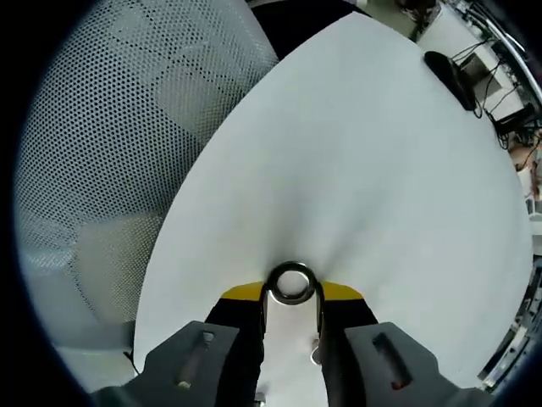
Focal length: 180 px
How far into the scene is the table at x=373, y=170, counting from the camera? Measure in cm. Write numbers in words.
Thirteen centimetres.

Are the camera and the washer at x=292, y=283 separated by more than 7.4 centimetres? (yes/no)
Yes.

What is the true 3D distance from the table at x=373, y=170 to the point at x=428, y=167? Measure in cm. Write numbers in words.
Seven centimetres.

